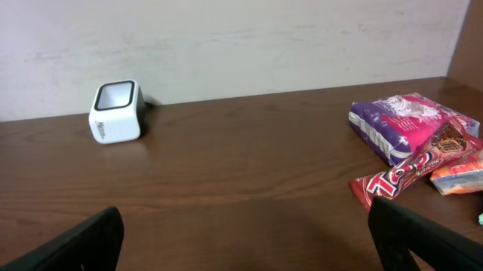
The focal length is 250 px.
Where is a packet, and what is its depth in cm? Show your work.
Pixel: (450, 143)
Edges: (355, 195), (465, 132)
Size in the image = √((465 − 355)² + (195 − 132)²) = 127 px
Actual size ≈ 16.6 cm
Distance from the camera = focal length × actual size / size in the image = 250 × 16.6 / 127 = 32.7 cm
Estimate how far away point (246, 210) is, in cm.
31.2
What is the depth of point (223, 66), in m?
0.573
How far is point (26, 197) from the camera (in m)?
0.367
